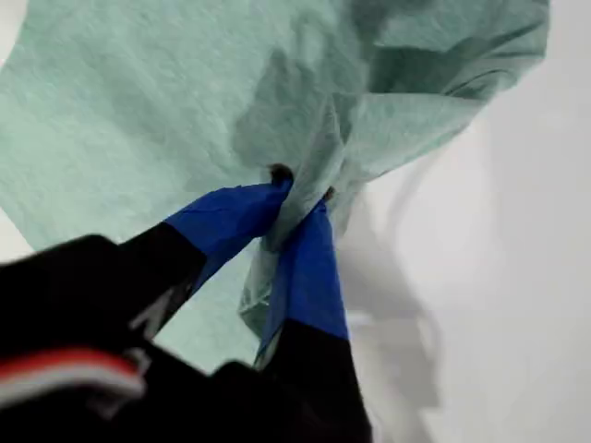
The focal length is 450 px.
Q: Say which is nearer to the lens: the point at column 434, row 212 or the point at column 487, row 425.
A: point at column 434, row 212
Q: In this image, which is closer: the point at column 355, row 214 or the point at column 541, row 146?
A: point at column 541, row 146
Q: Checking: how far is the point at column 393, row 426 from my camera right now? Answer in cm. Round it.
A: 26
Q: Depth to the point at column 415, row 184, please. Answer in cm. Round it.
A: 20
